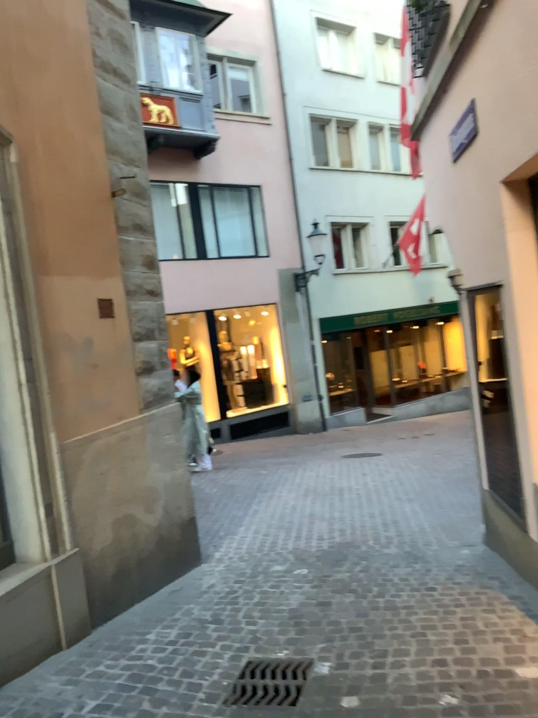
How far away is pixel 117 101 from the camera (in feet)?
15.3

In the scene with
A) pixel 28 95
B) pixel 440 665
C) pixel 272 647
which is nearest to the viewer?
pixel 440 665

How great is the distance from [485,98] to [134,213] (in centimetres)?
262

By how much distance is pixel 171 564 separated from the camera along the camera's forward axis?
4.75 metres

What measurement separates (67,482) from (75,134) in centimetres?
230

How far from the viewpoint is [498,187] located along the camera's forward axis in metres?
3.45

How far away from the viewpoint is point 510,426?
3.79m

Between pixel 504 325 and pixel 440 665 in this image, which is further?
pixel 504 325

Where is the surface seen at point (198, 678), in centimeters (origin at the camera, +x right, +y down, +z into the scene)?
(-35, 165, 304)

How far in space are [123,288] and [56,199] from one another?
88 centimetres

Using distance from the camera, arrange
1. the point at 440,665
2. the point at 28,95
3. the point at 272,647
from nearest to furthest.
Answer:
the point at 440,665 < the point at 272,647 < the point at 28,95

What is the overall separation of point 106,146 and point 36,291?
57.9 inches

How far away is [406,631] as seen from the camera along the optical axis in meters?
3.33

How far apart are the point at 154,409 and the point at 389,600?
221 cm

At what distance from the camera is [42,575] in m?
3.37

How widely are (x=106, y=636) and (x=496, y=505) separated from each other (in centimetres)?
273

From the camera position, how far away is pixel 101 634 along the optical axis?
3.65 meters

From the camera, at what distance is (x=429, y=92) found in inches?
195

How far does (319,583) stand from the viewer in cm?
424

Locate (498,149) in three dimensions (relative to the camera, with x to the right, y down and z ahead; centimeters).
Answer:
(127, -111, 332)

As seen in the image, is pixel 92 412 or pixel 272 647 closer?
pixel 272 647

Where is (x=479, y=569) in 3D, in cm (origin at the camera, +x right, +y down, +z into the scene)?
(147, 152, 420)
